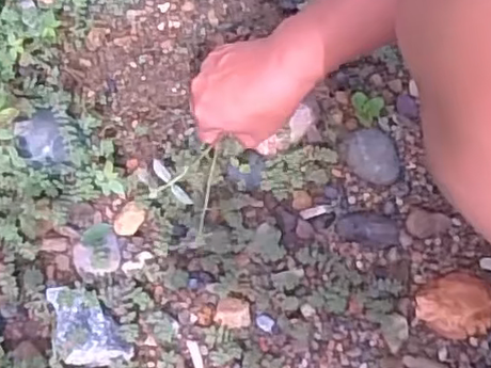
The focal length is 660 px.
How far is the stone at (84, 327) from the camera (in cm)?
50.7
